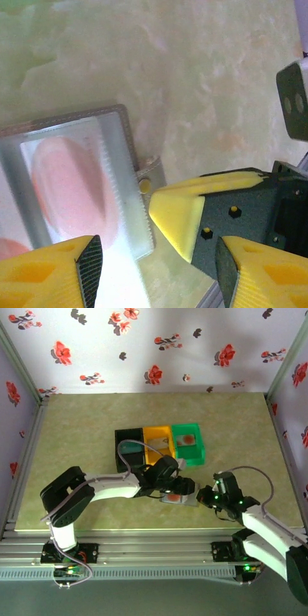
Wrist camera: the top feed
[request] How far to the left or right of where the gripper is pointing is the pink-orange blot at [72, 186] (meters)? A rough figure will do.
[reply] left by 0.05 m
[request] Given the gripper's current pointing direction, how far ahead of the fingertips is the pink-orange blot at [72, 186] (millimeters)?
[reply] roughly 40 mm
